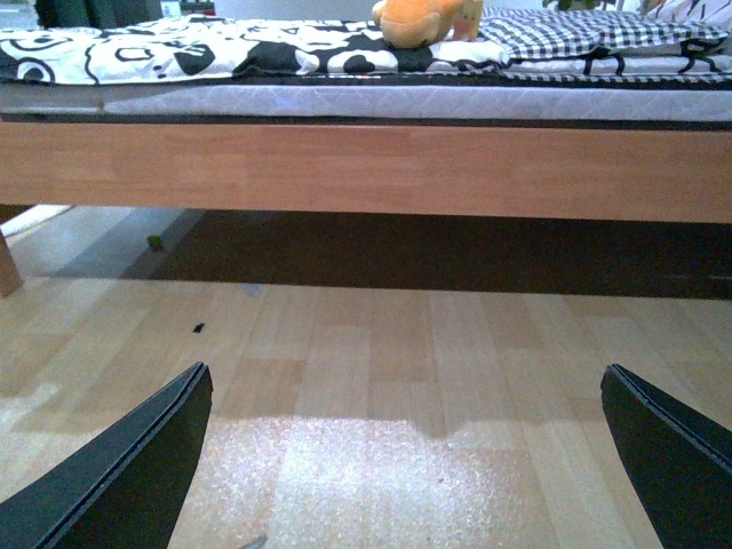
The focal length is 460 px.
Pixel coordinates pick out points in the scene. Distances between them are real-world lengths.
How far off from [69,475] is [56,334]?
110.4 centimetres

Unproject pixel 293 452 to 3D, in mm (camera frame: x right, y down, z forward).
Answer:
(-115, 274, 720)

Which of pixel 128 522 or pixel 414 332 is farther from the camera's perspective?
pixel 414 332

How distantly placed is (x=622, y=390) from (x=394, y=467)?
662 millimetres

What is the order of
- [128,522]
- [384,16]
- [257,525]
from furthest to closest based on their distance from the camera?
[384,16], [257,525], [128,522]

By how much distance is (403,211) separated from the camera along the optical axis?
0.85 metres

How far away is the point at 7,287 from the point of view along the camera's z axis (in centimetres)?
109.3

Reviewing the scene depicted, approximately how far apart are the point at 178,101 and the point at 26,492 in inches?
34.80

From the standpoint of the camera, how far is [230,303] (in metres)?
1.07

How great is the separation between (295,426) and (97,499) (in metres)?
0.74

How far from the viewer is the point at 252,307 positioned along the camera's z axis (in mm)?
1064

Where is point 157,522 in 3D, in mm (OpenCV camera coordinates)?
(-36, 42, 79)

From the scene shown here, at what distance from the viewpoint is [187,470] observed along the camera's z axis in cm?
8.8

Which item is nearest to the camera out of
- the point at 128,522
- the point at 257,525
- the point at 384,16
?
the point at 128,522

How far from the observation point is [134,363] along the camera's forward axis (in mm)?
901

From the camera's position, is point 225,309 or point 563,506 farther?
point 225,309

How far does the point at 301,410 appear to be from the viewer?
31.72 inches

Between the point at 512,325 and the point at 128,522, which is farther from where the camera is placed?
the point at 512,325

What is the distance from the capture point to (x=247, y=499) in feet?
2.10

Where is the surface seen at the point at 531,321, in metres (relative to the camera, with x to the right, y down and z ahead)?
(0.370, 0.095, 1.016)

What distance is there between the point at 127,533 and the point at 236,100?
2.788 ft

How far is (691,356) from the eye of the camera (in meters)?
0.91

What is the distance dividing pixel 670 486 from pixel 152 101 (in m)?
0.94
